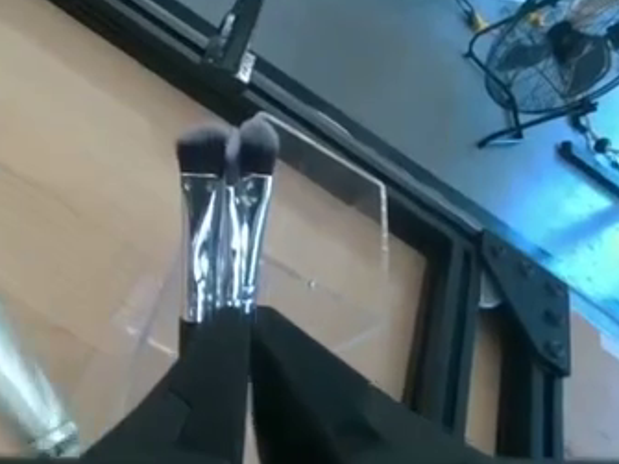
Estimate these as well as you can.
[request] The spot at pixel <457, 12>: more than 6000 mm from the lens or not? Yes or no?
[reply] No
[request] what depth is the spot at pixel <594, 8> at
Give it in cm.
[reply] 221.7 cm
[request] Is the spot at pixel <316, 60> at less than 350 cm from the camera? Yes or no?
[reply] Yes
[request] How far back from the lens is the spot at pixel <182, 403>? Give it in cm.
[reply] 6.7 cm
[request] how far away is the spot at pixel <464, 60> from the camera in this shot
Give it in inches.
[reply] 97.9 in
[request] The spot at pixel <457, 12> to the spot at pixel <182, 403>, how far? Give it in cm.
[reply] 284.4 cm
